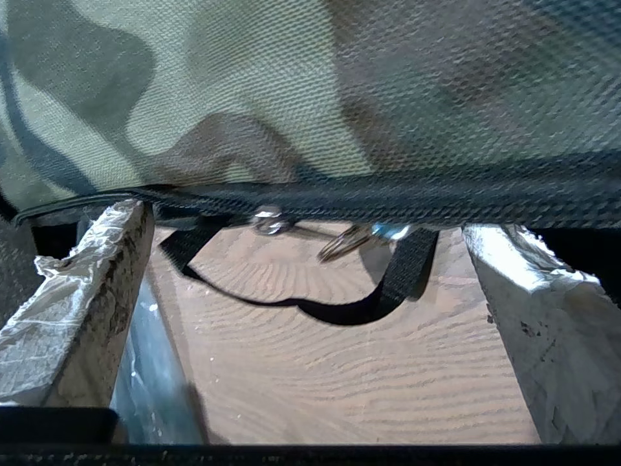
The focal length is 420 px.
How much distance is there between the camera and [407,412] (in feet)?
1.008

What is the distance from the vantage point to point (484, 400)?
0.266 m

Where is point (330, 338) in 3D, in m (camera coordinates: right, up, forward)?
(0.015, -0.085, 0.336)

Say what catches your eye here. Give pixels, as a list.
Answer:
- metal zipper pulls [340,239]

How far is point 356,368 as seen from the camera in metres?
0.329

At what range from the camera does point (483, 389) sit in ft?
0.870

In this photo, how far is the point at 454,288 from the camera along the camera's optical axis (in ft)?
0.855

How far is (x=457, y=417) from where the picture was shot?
28.2 centimetres

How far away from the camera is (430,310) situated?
275 mm

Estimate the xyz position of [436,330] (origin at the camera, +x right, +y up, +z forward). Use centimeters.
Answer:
(8.0, -6.3, 27.6)

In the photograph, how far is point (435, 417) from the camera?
29.2 centimetres
